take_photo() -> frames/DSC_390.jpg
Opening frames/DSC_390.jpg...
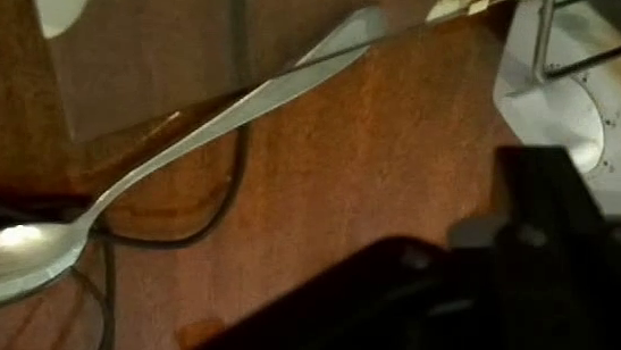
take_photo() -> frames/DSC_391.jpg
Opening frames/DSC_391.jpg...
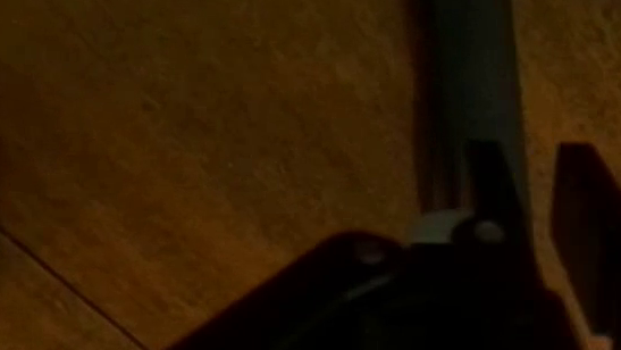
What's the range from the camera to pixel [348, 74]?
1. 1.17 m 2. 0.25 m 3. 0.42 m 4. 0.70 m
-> 2
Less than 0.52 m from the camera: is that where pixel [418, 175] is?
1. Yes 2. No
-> 1
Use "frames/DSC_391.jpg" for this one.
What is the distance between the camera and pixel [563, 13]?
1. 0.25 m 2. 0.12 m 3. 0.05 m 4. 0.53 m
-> 1
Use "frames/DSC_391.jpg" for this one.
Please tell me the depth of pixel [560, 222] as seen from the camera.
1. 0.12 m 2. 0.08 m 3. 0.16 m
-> 3
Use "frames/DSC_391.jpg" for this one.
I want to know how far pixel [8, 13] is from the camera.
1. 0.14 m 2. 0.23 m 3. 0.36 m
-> 2
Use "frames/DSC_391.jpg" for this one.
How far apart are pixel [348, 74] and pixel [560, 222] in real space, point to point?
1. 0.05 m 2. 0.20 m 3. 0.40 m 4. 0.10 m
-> 4
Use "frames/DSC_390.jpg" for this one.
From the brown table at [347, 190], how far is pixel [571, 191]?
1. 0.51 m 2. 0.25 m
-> 2
